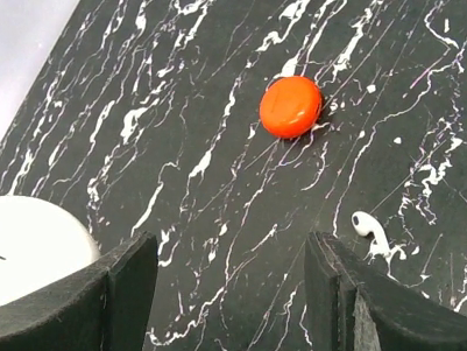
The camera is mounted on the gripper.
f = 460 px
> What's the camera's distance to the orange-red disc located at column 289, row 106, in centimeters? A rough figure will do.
34 centimeters
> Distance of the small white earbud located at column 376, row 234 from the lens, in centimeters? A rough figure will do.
29 centimeters
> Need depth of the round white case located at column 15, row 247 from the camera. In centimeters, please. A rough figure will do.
12 centimeters
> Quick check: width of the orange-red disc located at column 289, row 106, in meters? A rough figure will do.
0.05 meters
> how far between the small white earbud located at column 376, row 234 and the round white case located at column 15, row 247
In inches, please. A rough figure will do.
8 inches
